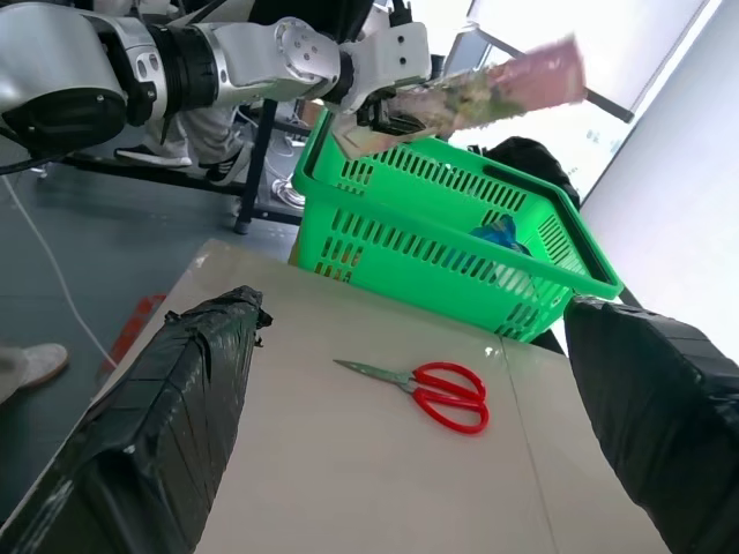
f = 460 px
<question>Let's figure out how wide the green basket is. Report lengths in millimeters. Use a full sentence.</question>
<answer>The physical width of the green basket comes out to 372 millimetres.</answer>
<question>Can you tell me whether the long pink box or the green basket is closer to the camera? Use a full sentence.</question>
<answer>Between the long pink box and the green basket, the one more in the foreground is the long pink box.</answer>
